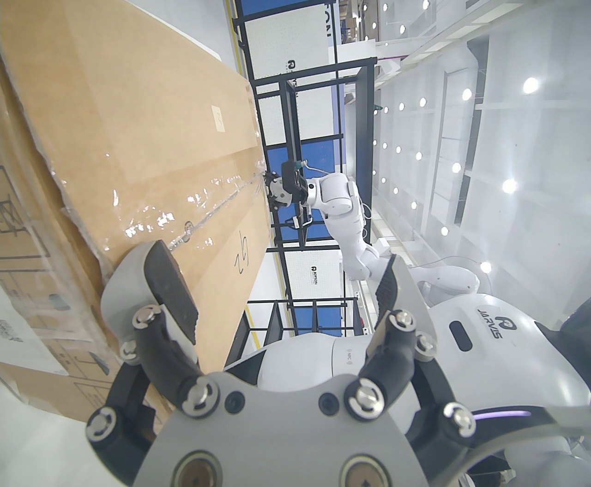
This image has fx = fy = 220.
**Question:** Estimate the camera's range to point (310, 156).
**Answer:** 10.0 ft.

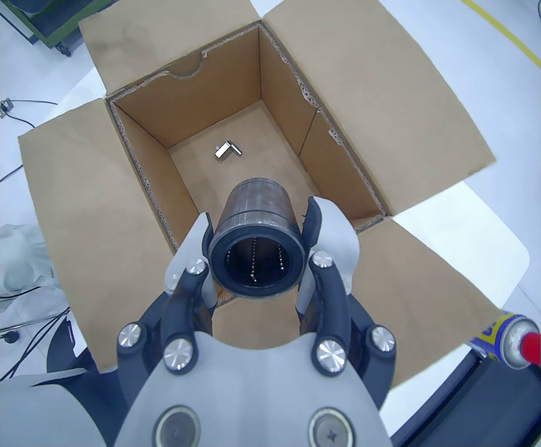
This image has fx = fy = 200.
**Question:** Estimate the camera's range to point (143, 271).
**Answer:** 0.7 ft.

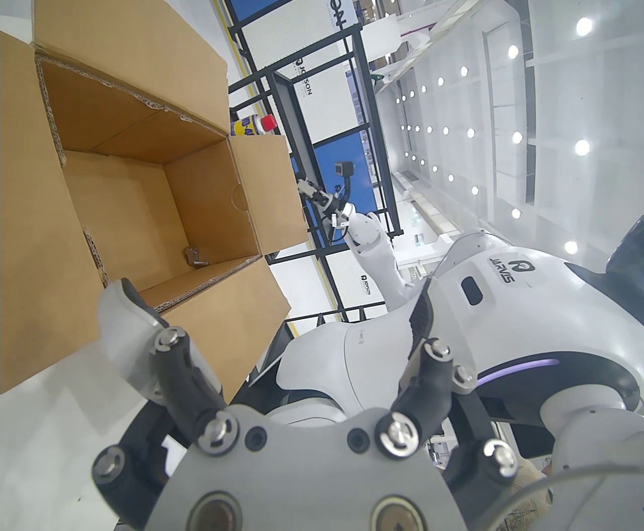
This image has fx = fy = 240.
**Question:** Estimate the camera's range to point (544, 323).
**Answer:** 1.0 ft.

